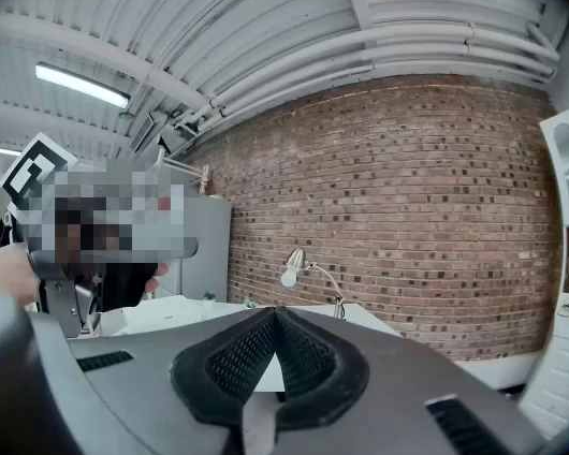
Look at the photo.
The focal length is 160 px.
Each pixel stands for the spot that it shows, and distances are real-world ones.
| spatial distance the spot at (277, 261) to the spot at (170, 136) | 2.5 m |
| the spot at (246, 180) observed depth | 1.6 m |
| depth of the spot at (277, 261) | 1.4 m |
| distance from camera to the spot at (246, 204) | 1.6 m |
